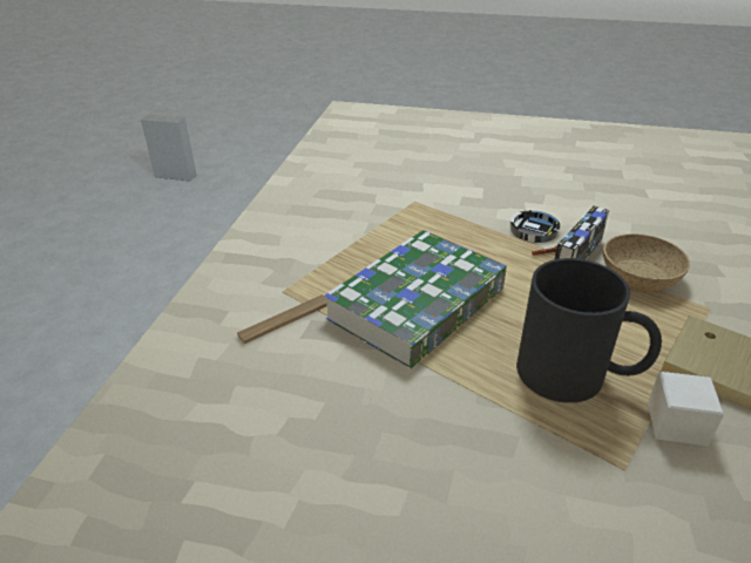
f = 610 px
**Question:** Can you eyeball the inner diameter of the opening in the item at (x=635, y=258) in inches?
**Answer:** ~3.5 inches

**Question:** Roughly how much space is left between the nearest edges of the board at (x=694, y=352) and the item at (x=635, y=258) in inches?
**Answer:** ~1.8 inches

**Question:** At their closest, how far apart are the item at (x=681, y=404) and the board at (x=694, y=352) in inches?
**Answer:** ~1.1 inches

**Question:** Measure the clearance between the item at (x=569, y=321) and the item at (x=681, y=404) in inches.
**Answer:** ~0.3 inches

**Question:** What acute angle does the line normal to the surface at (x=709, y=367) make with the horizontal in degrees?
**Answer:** ~90°

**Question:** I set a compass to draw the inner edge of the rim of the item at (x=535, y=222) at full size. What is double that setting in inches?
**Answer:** ~2.2 inches

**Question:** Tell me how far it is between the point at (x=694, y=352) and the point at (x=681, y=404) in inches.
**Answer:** ~4.4 inches

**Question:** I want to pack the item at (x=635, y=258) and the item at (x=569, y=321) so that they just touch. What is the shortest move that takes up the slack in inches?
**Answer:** ~4.5 inches

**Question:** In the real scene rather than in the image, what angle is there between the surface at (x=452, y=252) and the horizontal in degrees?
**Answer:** ~0°

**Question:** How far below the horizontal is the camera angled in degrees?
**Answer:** ~37°

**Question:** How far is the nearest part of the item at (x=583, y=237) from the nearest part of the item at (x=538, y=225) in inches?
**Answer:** ~1.2 inches

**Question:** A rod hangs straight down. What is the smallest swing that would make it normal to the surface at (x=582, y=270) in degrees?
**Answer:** ~90°

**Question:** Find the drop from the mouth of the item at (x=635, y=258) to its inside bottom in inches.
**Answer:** ~1.1 inches

